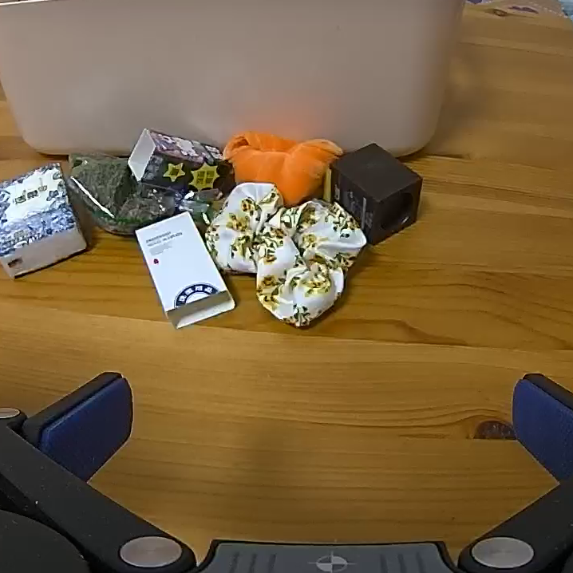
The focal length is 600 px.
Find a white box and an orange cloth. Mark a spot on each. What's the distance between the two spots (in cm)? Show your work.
White box: pixel (185, 270), depth ≈ 28.5 cm
Orange cloth: pixel (283, 160), depth ≈ 32.4 cm
Difference across the image ≈ 7.3 cm
Depth difference = 32.4 − 28.5 = 3.9 cm
Total distance = √(difference across the image² + depth difference²) = √(7.3² + 3.9²) = 8.3 cm
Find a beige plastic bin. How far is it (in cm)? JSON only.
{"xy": [223, 49], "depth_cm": 30.0}
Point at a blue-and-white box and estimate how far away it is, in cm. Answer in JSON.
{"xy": [36, 220], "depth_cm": 29.7}
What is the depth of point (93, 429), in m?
0.106
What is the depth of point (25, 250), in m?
0.289
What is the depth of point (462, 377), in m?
0.264
